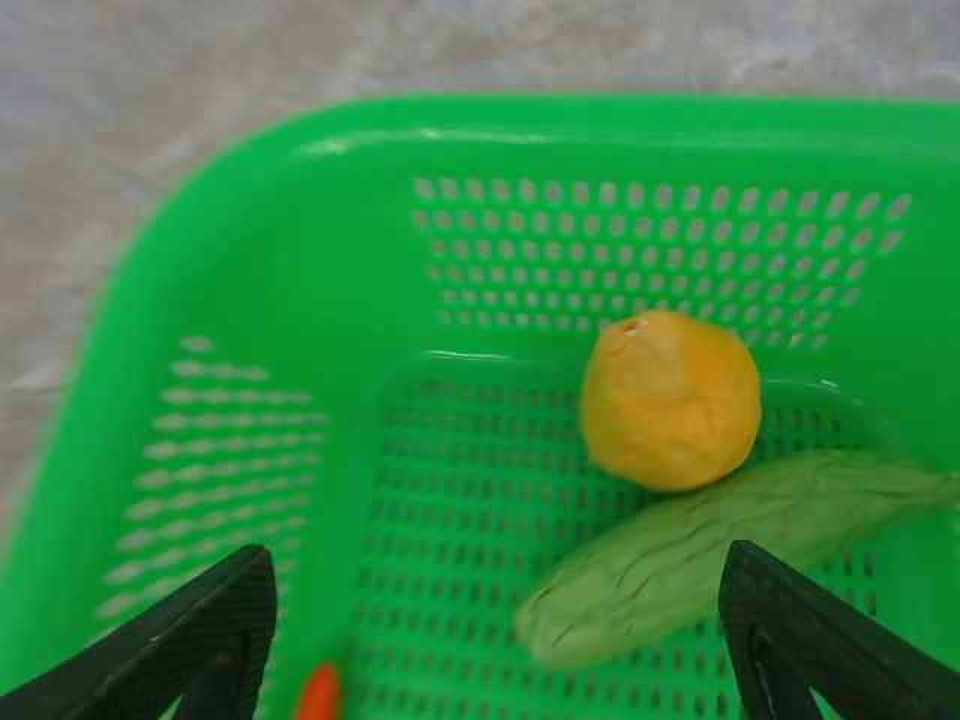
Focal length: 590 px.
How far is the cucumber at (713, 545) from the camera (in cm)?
17.1
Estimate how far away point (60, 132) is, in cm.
29.9
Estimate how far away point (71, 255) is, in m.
0.271
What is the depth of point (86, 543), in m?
0.127
